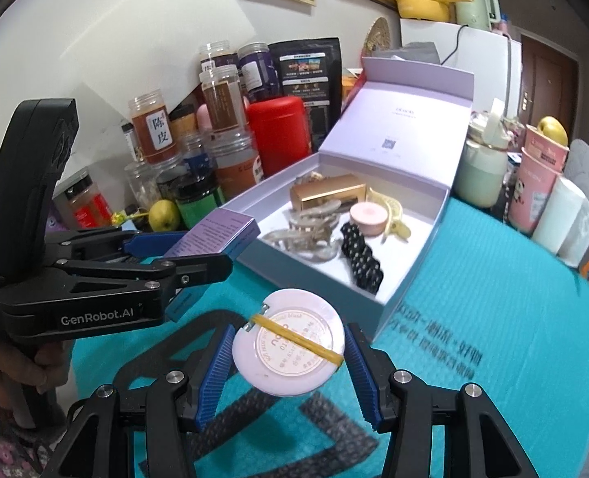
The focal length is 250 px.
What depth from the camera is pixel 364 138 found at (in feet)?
1.228

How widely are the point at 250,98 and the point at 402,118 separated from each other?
0.868ft

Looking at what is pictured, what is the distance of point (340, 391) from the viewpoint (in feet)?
0.565

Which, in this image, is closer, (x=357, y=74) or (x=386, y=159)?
(x=386, y=159)

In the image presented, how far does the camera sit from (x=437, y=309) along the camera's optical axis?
0.717 ft

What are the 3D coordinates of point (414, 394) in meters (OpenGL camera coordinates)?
(0.038, -0.047, -0.060)

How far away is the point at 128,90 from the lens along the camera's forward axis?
0.957 ft

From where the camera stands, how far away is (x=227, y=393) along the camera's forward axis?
0.177m

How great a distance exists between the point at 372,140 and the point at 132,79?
1.345 feet

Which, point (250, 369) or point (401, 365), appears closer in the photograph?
point (250, 369)

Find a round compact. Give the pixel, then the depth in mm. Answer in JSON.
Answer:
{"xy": [288, 343], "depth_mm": 107}

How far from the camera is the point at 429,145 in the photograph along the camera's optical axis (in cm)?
31.9

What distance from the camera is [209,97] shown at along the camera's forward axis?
31.6 centimetres

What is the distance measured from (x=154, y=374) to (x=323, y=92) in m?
0.503

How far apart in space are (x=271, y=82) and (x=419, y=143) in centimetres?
26.6

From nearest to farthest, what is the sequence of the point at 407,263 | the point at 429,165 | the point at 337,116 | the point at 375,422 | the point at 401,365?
the point at 375,422, the point at 401,365, the point at 407,263, the point at 429,165, the point at 337,116

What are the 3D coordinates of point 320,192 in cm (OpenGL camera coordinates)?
(3.5, 6.3, -33.2)

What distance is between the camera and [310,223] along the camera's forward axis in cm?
28.3
